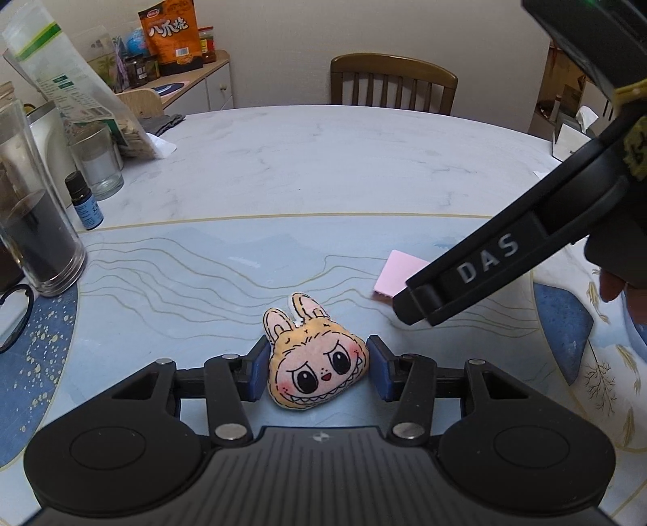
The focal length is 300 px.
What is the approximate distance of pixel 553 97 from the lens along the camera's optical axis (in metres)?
1.815

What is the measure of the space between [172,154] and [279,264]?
0.258 m

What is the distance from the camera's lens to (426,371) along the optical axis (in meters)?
0.091

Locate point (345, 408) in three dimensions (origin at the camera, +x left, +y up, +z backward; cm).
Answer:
(-1.3, -7.2, -14.6)

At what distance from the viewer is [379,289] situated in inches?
7.34

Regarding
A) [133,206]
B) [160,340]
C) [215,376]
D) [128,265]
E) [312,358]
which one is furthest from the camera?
[133,206]

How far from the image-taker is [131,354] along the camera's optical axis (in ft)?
0.527

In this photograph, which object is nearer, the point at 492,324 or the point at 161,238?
the point at 492,324

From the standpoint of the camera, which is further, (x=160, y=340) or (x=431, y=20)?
(x=431, y=20)

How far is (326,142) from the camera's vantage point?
35.3 centimetres

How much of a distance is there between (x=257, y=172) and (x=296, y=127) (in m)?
0.132

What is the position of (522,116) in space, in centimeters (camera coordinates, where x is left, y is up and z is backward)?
(-90.2, 68.2, -99.9)

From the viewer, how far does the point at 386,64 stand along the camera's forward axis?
858mm

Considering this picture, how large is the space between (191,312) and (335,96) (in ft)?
3.342

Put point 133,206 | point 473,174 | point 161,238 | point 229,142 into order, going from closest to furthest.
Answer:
point 161,238
point 133,206
point 473,174
point 229,142

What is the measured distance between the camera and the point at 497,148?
0.388m

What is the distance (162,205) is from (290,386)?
0.754 feet

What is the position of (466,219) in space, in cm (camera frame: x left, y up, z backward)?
(-13.6, 4.7, -25.6)

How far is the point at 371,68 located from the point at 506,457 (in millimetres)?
1118

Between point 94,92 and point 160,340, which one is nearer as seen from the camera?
point 160,340

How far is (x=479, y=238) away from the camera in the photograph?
0.275 ft

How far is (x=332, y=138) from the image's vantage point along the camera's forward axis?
14.26 inches

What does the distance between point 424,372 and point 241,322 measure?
0.123m
